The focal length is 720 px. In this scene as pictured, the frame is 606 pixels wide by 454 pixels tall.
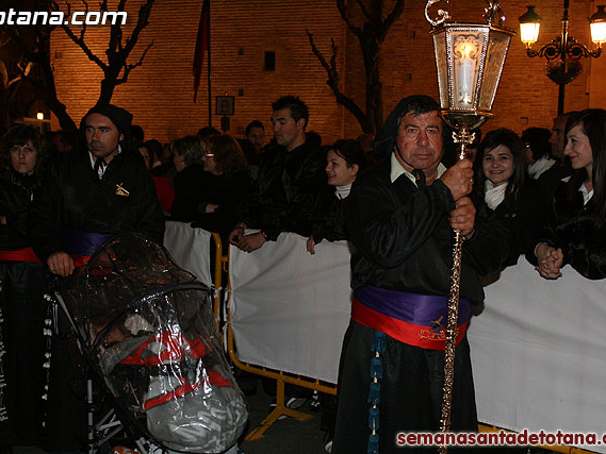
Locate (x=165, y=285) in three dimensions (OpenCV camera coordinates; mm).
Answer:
(-726, 310, 3820)

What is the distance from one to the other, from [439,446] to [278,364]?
2.74 meters

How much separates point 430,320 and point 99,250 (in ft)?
6.22

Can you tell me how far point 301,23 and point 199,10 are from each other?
15.8ft

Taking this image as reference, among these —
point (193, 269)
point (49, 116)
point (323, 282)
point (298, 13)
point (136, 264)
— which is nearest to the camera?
point (136, 264)

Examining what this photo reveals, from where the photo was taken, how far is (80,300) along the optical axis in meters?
4.09

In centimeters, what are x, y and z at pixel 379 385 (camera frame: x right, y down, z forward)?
(38, 79, 358)

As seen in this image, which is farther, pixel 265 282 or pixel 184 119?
pixel 184 119

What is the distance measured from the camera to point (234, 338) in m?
6.43

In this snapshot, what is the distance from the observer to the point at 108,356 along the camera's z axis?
3.80m

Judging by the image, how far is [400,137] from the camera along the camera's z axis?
11.4ft

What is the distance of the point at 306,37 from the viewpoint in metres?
27.3

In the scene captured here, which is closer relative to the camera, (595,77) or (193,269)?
(193,269)

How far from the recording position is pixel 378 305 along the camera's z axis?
11.9 feet

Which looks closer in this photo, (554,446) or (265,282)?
(554,446)

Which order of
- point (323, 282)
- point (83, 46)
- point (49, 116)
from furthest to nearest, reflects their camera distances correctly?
1. point (49, 116)
2. point (83, 46)
3. point (323, 282)

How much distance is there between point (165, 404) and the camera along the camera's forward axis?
362cm

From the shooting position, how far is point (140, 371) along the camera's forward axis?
373cm

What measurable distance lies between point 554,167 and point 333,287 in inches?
77.0

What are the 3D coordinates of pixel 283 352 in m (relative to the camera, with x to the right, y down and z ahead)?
(-0.16, 1.06, 6.08)

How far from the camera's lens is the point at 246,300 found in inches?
249

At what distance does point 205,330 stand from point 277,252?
7.03ft

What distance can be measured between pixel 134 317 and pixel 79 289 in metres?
0.49
